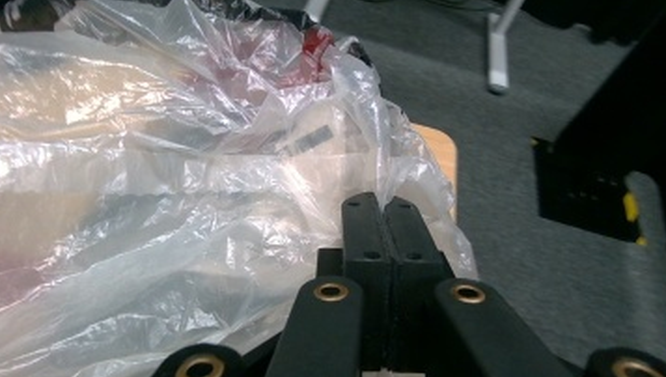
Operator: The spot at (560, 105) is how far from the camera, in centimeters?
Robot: 151.8 centimeters
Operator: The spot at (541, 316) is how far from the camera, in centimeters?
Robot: 101.3 centimeters
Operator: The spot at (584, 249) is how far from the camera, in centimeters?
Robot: 114.8 centimeters
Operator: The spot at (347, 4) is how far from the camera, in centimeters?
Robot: 166.6 centimeters
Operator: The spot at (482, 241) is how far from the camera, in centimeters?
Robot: 111.7 centimeters
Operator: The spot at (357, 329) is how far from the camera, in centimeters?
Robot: 6.0 centimeters
